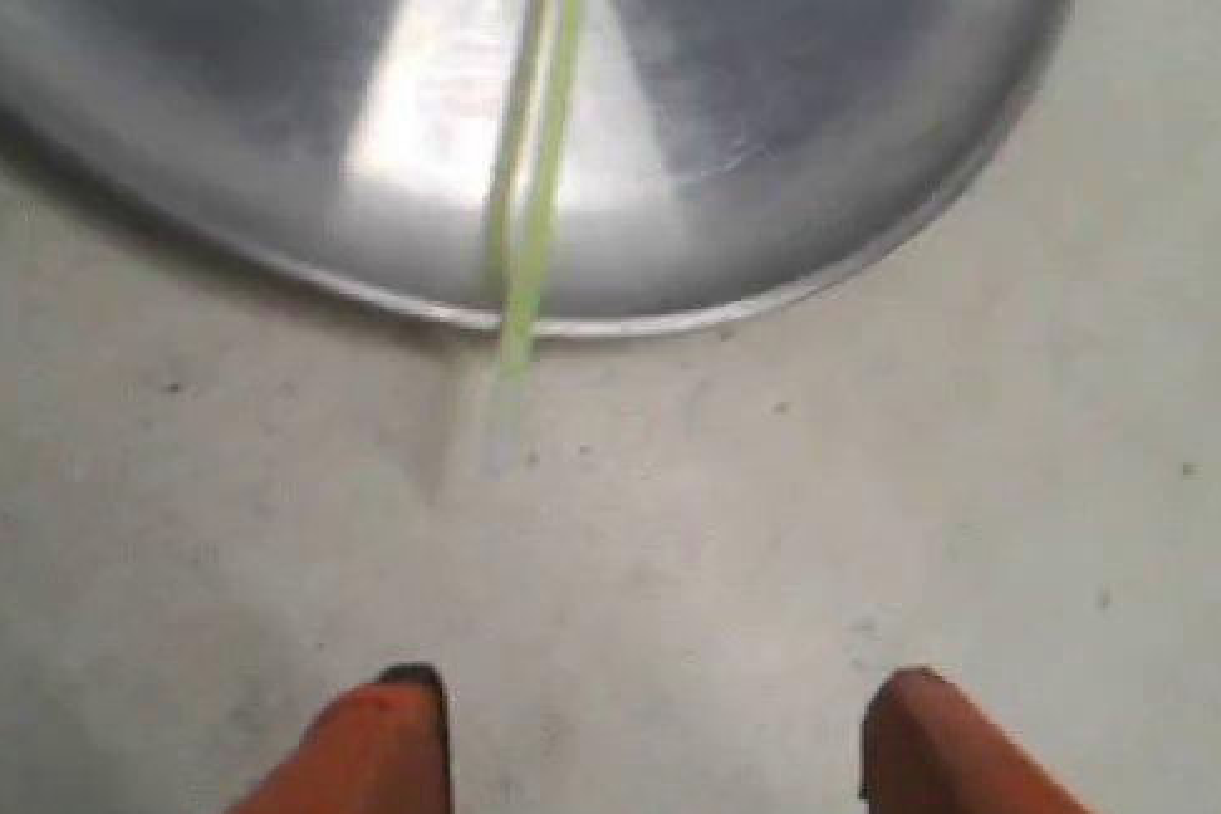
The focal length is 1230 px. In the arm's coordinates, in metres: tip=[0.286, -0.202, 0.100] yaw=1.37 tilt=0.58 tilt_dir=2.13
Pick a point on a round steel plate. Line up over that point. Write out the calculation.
Round steel plate: at (272, 61)
Going straight down, the gripper lands at: (406, 624)
Offset right in the image ≈ -0.022 m
Offset up in the image ≈ 0.094 m
Image right, in the arm's axes = (cos(yaw), sin(yaw)) = (cos(1.37), sin(1.37)) = (0.199, 0.980)
Image up, in the arm's axes = (-sin(yaw), cos(yaw)) = (-0.980, 0.199)
Move = offset right × image right + offset up × image up = -0.022 × (0.199, 0.980) + 0.094 × (-0.980, 0.199) = (-0.096, -0.003) m
New position = tip + move = (0.286, -0.202) + (-0.096, -0.003) = (0.190, -0.205) m
Length of the move = √((-0.096)² + (-0.003)²) = 0.096 m
Already lined up (within 0.02 m)? 0.096 ≥ 0.02, so no
